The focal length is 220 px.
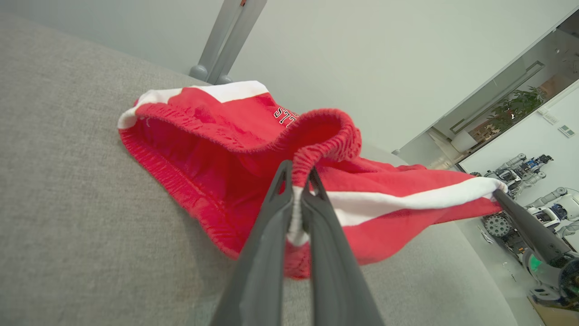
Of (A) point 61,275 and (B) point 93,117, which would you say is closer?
(A) point 61,275

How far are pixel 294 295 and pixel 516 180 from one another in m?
3.962

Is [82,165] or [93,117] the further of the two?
[93,117]

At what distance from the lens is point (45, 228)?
0.341ft

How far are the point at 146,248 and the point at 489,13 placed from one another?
3.309ft

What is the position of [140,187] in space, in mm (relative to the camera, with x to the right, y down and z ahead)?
(-99, 21, 145)

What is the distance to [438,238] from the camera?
39.6 cm

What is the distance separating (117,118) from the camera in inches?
6.57

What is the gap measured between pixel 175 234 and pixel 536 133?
437.3 centimetres

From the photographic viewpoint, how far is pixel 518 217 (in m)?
0.219

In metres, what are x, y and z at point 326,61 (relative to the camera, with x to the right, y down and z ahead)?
(0.107, -0.270, 0.629)

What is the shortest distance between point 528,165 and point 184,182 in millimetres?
4127

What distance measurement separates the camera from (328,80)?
26.79 inches

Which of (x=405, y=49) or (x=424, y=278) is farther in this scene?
(x=405, y=49)

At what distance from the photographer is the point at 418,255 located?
30.6 centimetres

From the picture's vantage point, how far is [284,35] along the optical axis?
21.26 inches

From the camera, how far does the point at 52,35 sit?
18.7cm

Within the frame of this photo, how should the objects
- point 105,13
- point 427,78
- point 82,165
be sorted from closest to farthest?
1. point 82,165
2. point 105,13
3. point 427,78

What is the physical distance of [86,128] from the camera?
0.486 feet

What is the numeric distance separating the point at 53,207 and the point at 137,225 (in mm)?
42

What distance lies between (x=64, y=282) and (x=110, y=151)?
3.27 inches

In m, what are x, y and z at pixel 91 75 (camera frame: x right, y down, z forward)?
(-0.168, -0.069, 0.180)

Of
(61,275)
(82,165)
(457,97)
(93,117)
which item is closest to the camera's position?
(61,275)
